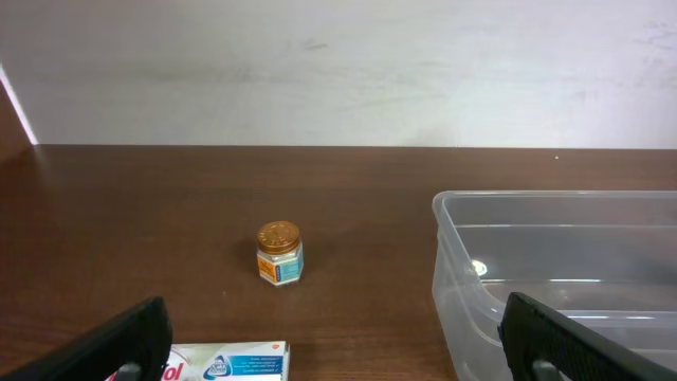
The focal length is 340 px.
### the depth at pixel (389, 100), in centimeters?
About 60.0cm

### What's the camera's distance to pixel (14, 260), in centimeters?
About 36.2cm

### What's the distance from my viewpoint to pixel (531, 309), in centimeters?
About 8.2cm

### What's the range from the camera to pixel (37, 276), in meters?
About 0.342m

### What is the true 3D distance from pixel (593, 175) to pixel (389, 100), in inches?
About 14.0in

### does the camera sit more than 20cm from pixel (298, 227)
Yes

